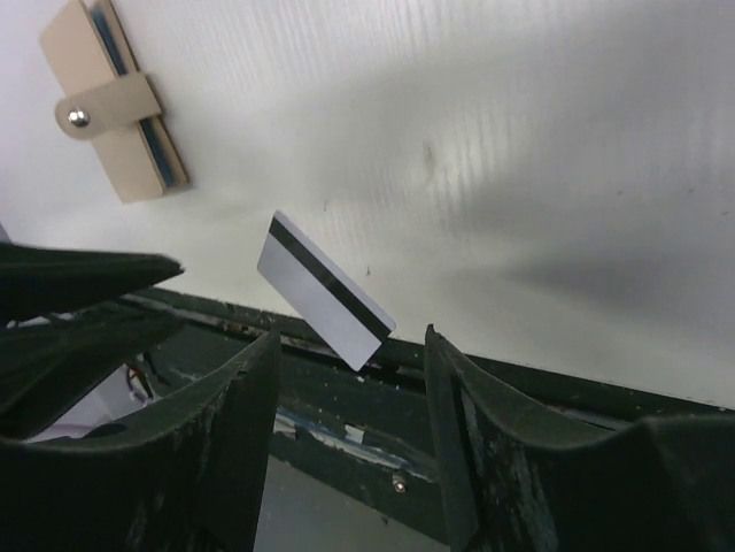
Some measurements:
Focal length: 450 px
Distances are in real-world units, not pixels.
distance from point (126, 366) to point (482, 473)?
23.2 in

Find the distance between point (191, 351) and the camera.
15.7 in

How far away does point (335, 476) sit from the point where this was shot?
13.2 in

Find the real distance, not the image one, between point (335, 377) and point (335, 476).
4.1 in

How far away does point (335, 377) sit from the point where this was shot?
10.9 in

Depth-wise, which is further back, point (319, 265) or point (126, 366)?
point (126, 366)

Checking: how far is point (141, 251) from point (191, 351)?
3.8 in

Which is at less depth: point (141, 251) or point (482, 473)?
point (482, 473)

